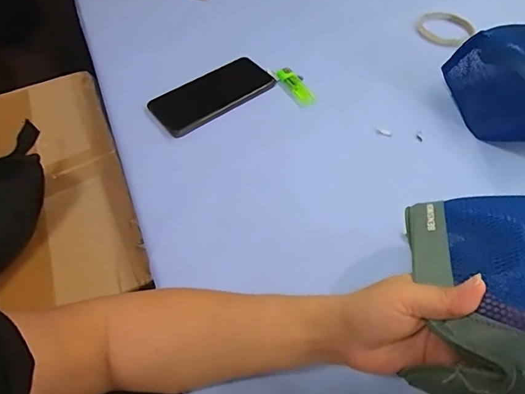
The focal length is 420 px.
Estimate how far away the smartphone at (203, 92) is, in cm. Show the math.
Opposite edges: (159, 123), (265, 70)
True size across the view ≈ 16.6 cm
Size in the image = √((265 - 159)² + (123 - 70)²) = 119 px
Distance from the camera = focal length × true size / size in the image = 420 × 16.6 / 119 = 58.6 cm
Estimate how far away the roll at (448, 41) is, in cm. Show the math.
Opposite edges: (415, 22), (475, 33)
True size across the view ≈ 10.0 cm
Size in the image = √((475 - 415)² + (33 - 22)²) = 61 px
Distance from the camera = focal length × true size / size in the image = 420 × 10.0 / 61 = 68.9 cm
